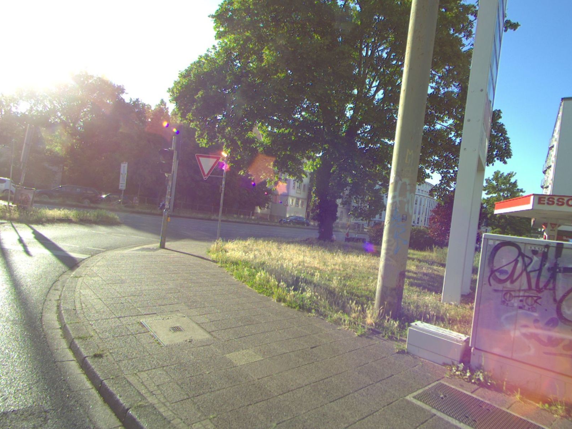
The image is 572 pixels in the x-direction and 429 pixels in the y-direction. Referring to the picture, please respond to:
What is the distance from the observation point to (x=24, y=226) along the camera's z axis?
13.0 m

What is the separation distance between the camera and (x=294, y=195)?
6525cm

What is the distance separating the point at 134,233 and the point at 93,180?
128 ft

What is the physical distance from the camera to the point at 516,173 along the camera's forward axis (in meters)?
46.9

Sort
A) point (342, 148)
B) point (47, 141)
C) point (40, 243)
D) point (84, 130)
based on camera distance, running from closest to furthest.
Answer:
point (40, 243)
point (342, 148)
point (47, 141)
point (84, 130)

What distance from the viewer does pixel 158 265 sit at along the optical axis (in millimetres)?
7773

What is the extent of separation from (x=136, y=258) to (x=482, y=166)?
7928mm

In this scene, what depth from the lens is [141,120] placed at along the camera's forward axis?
177 ft

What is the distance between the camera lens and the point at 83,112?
58.2 m

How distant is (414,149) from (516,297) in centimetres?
226

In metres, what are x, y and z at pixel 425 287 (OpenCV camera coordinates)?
(3.00, 1.51, 7.36)

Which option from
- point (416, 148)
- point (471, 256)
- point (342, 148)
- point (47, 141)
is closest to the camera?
point (416, 148)

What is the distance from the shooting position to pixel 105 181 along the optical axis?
43.2 m

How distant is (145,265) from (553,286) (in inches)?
279

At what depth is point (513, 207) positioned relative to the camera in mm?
24563

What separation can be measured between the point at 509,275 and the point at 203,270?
19.5 feet

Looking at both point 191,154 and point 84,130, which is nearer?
point 191,154

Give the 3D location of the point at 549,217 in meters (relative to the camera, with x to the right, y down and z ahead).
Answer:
(20.08, 0.21, 25.64)

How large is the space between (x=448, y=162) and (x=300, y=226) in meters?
30.9

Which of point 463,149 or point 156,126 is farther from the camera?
point 156,126

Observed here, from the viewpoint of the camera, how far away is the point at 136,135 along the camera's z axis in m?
46.5

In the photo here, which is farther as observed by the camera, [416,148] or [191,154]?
[191,154]

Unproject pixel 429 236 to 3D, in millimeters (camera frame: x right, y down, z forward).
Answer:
(8843, 1329, 21177)
